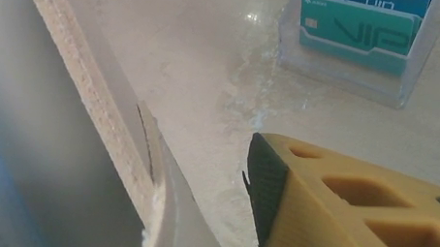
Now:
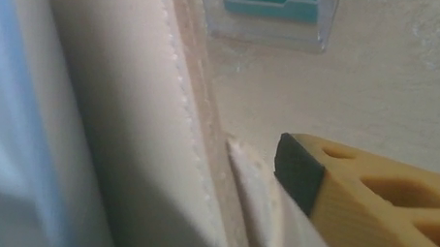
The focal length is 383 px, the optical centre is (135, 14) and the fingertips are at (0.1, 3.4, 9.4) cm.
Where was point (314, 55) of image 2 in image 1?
[390, 110]
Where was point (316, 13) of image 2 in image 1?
[403, 68]
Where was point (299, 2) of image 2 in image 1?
[387, 54]
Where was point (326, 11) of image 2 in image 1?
[413, 67]
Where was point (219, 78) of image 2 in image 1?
[282, 112]
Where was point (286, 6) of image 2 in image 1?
[371, 54]
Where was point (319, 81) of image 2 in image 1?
[393, 138]
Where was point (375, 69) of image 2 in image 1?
out of view
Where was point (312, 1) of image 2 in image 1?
[402, 56]
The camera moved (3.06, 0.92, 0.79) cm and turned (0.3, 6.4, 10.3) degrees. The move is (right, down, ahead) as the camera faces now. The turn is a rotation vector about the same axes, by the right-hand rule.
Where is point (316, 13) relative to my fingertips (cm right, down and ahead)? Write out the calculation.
In image 1: (403, 68)
Lens distortion: small
Without the rotation = (403, 68) rotated by (-0.3, -6.4, -10.3) degrees = (349, 24)
Shift in x = 349 - 316 = 33 px
Pixels from centre = 349 - 135 = 214 px
Depth = (focal length * move right - pixels from centre * move ahead) / shift = (383 * 3.06 - 214 * 0.79) / 33 = (1171.98 - 169.06) / 33 = 1002.92 / 33 = 30.4 cm
Right of the camera = (x - centre x) * depth / focal length = (316 - 135) * 30.4 / 383 = 14.4 cm
Down from the camera = (y - centre y) * depth / focal length = (13 - 14) * 30.4 / 383 = -0.1 cm
Offset = (right, down, depth) - fingertips = (14.4, -0.1, 30.4) - (0.1, 3.4, 9.4) = (14.3, -3.5, 21.0) cm
Between the fingers? no
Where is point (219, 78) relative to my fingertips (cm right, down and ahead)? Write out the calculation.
In image 1: (282, 112)
Lens distortion: small
Without the rotation = (282, 112) rotated by (-0.3, -6.4, -10.3) degrees = (250, 87)
Shift in x = 250 - 219 = 31 px
Pixels from centre = 250 - 135 = 115 px
Depth = (focal length * move right - pixels from centre * move ahead) / shift = (383 * 3.06 - 115 * 0.79) / 31 = (1171.98 - 90.85) / 31 = 1081.13 / 31 = 34.9 cm
Right of the camera = (x - centre x) * depth / focal length = (219 - 135) * 34.9 / 383 = 7.7 cm
Down from the camera = (y - centre y) * depth / focal length = (78 - 14) * 34.9 / 383 = 5.8 cm
Offset = (right, down, depth) - fingertips = (7.7, 5.8, 34.9) - (0.1, 3.4, 9.4) = (7.6, 2.4, 25.5) cm
Between the fingers? no
